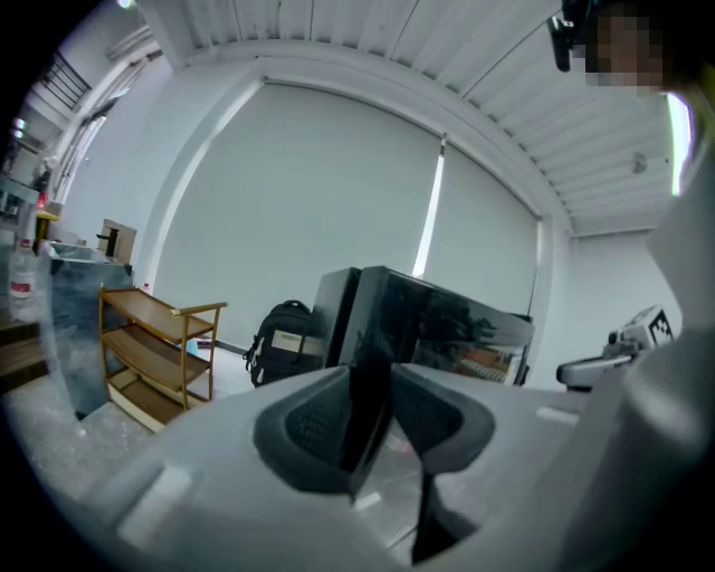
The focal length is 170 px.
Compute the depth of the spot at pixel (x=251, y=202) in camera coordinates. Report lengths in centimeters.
93.0
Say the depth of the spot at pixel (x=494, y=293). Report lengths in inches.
55.6
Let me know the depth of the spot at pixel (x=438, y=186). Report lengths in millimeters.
1247
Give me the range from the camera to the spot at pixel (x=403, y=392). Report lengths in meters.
0.082
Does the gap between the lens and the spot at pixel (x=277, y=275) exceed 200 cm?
No.
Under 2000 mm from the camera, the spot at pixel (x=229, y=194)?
Yes.
